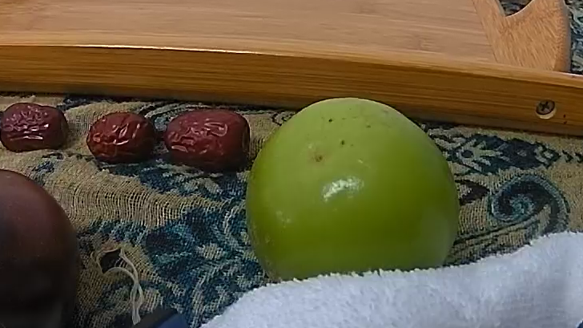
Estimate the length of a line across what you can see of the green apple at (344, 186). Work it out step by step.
Actual size ≈ 5.4 cm
Edges: (246, 195), (453, 177)
Apparent size = sqrt((453 - 246)^2 + (195 - 177)^2) = 208 px
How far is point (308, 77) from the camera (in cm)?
22.5
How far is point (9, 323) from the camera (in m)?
0.119
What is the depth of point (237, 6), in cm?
30.4
